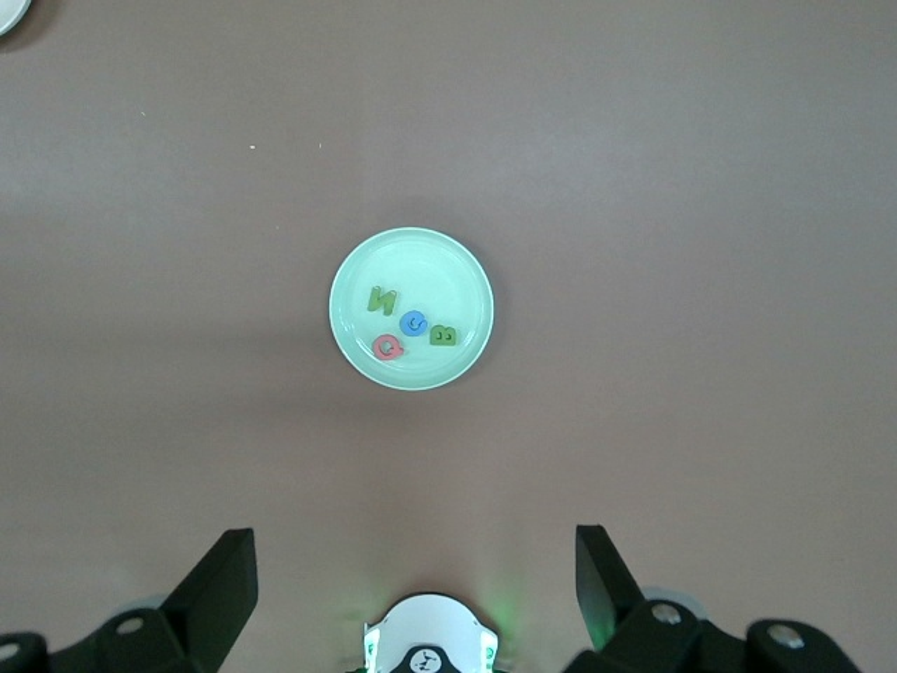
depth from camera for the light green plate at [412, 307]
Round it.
68 centimeters
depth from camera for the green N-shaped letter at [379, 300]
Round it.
67 centimeters
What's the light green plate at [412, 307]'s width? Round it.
20 centimeters
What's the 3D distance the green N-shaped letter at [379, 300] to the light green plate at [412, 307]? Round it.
4 centimeters
